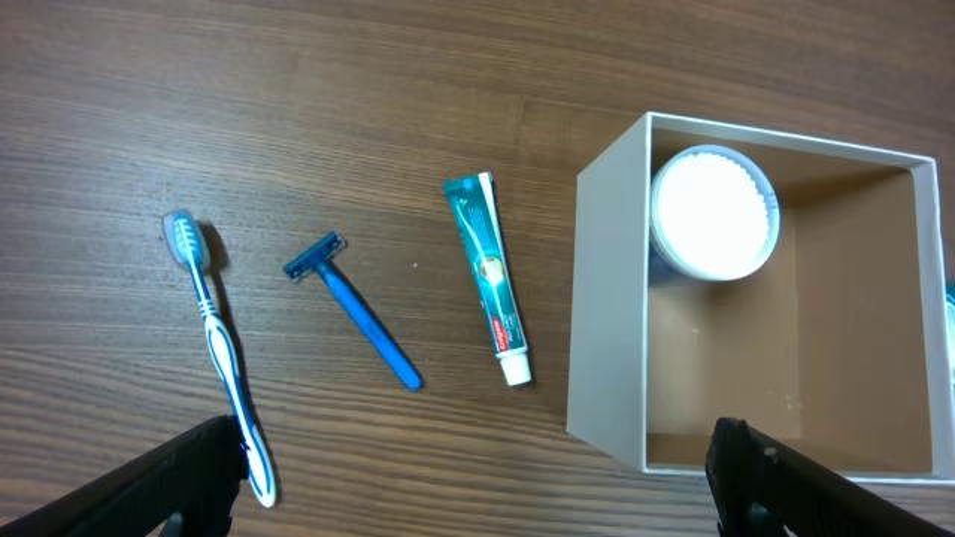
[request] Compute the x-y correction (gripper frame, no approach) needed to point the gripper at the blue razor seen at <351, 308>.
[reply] 7.8 centimeters to the left and 8.2 centimeters down.
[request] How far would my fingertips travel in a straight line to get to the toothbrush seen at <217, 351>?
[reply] 25.1 centimeters.
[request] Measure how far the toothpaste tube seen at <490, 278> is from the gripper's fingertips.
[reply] 22.3 centimeters.
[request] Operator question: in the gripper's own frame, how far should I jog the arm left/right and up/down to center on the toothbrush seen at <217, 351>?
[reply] 15.7 centimeters to the left and 10.0 centimeters down.
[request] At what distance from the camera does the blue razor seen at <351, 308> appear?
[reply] 30.2 centimeters.
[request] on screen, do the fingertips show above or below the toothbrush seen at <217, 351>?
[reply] Below.
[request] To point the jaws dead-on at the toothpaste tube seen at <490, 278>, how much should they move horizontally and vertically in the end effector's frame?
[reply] 0.8 centimeters to the right and 7.2 centimeters down.
